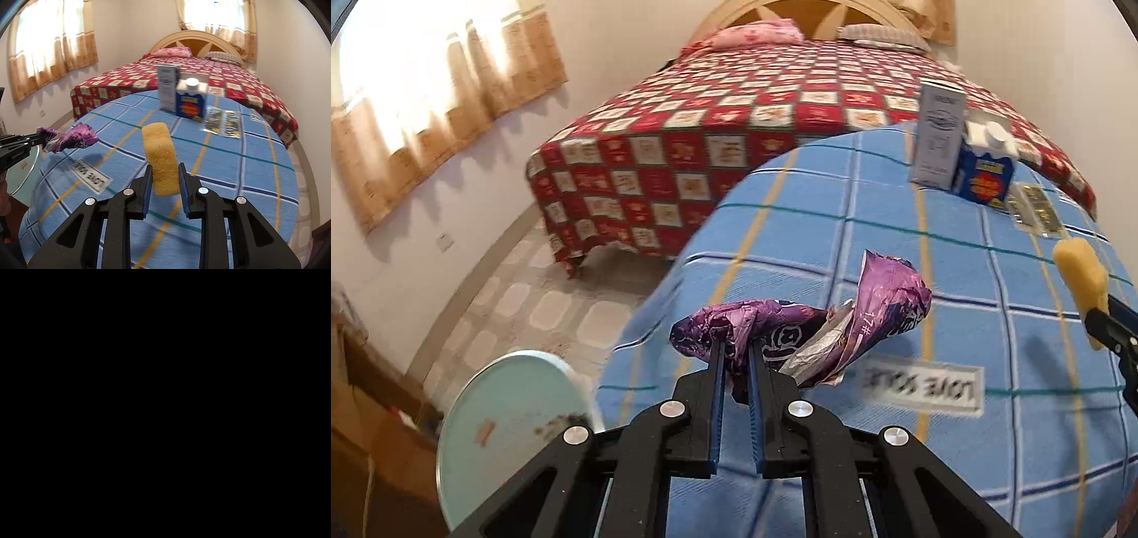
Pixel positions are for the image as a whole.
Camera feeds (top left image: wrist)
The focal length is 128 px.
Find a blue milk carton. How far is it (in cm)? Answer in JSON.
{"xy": [191, 99], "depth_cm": 29.1}
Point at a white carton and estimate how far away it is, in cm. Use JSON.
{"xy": [169, 87], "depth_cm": 31.2}
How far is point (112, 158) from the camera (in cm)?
22.3
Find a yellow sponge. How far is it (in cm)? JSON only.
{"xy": [161, 157], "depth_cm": 11.5}
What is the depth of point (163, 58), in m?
1.742
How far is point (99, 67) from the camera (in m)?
1.861
